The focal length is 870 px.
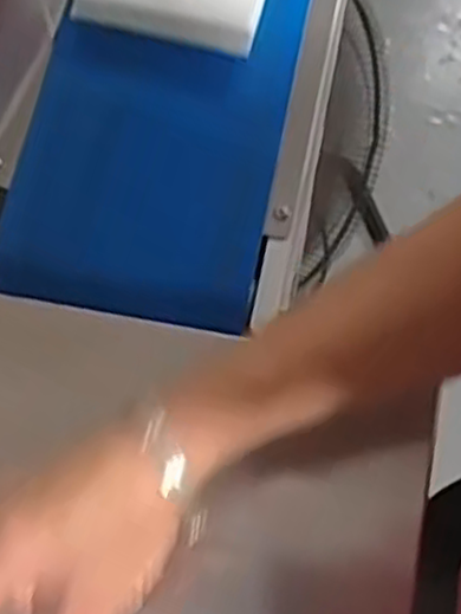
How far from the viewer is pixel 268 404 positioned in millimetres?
359

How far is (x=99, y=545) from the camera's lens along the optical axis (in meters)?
0.352

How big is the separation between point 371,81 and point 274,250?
918mm

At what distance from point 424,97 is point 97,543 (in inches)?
53.81

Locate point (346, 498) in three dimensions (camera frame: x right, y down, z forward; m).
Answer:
(0.111, 0.182, 0.811)

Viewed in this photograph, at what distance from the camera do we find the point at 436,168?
1511mm

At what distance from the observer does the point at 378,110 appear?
4.672 feet

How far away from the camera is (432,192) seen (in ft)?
4.845

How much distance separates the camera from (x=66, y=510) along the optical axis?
1.143 feet

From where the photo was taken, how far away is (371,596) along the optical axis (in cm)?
85.0

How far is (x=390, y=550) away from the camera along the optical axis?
2.698ft

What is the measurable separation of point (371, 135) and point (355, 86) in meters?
0.105

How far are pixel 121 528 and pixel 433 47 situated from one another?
4.651 ft

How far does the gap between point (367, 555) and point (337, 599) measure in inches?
2.37

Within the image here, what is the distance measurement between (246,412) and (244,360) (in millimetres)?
91

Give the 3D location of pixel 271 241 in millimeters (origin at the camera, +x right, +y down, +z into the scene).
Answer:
(25, -38, 530)

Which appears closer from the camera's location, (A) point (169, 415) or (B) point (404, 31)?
(A) point (169, 415)

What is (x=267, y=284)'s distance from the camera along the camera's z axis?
0.534 metres

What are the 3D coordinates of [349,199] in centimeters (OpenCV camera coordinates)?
(20.3, -18.0, 149.8)
